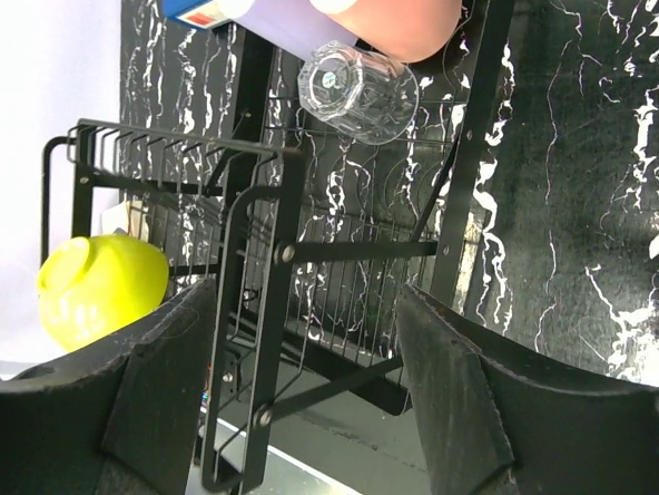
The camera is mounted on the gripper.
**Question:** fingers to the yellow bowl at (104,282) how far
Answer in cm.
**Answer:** Distance is 23.6 cm.

